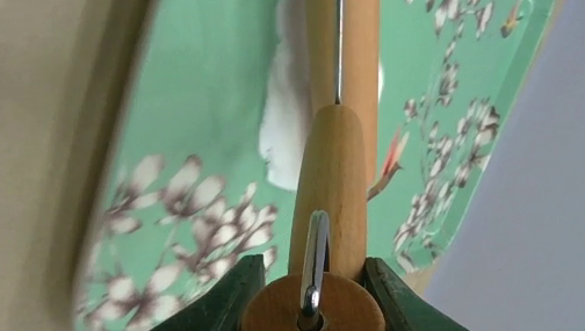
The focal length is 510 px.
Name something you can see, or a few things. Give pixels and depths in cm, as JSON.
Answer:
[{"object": "dough", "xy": [288, 112], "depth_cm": 24.6}, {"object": "roller", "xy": [338, 27], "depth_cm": 19.5}]

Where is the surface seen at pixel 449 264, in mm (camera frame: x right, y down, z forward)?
(202, 126, 631)

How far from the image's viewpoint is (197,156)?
0.212 metres

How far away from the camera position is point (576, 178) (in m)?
0.574

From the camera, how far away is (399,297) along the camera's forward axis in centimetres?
10.5

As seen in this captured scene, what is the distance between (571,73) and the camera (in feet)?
1.983

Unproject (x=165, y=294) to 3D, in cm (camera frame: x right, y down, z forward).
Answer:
(-5.8, 5.9, 23.0)

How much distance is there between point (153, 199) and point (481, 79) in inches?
13.73

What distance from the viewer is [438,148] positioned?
433mm

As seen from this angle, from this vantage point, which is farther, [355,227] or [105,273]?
[105,273]

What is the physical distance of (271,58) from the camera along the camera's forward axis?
225 millimetres

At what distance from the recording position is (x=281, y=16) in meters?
0.217

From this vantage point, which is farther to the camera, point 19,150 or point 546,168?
point 546,168

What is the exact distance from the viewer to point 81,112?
0.551ft

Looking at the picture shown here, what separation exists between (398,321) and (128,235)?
13.5cm

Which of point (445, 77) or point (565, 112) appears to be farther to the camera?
point (565, 112)

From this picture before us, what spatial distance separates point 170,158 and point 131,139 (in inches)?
0.83

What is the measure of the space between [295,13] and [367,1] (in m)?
0.038
